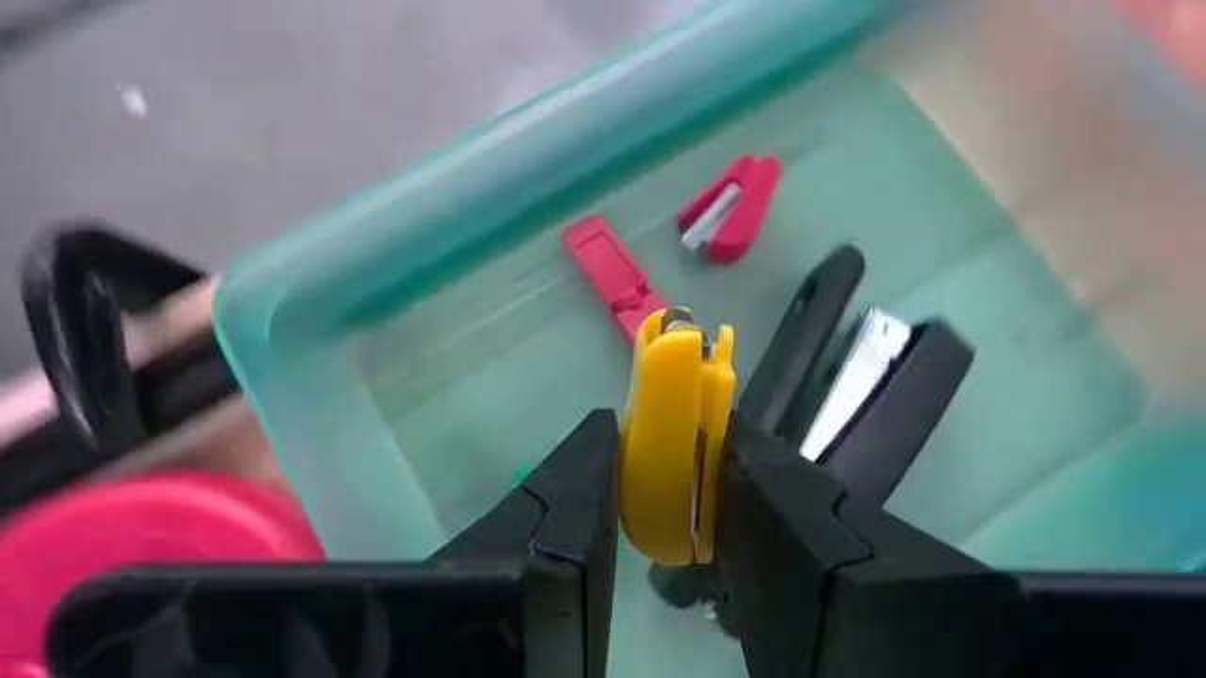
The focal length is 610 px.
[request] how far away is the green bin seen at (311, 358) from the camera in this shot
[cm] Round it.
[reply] ~19 cm
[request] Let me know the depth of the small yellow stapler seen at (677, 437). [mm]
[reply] ~92 mm
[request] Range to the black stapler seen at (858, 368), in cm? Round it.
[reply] ~19 cm
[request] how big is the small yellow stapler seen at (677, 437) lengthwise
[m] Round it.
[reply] ~0.04 m
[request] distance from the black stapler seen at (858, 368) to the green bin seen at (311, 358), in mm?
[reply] ~171 mm
